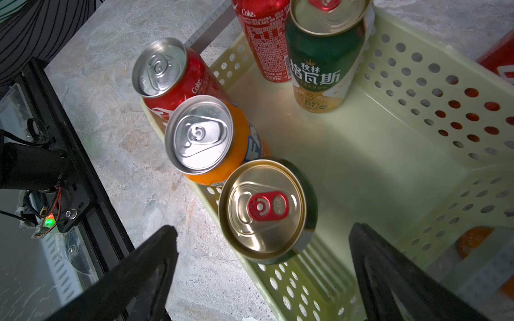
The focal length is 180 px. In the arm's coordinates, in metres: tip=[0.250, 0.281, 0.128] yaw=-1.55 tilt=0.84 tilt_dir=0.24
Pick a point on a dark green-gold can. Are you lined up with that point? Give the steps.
Dark green-gold can: at (264, 208)
Going straight down, the gripper lands at: (272, 260)
Error right in the image ≈ -0.003 m
Error up in the image ≈ 0.026 m
Image right, in the arm's axes = (cos(yaw), sin(yaw)) = (cos(-1.55), sin(-1.55)) = (0.021, -1.000)
Image up, in the arm's axes = (-sin(yaw), cos(yaw)) = (1.000, 0.021)
Move = error right × image right + error up × image up = -0.003 × (0.021, -1.000) + 0.026 × (1.000, 0.021) = (0.026, 0.004) m
Goal = tip + move = (0.250, 0.281) + (0.026, 0.004) = (0.276, 0.285) m
Length of the move = √(0.026² + 0.004²) = 0.026 m
Lined up (within 0.02 m)? 0.026 ≥ 0.02, so no
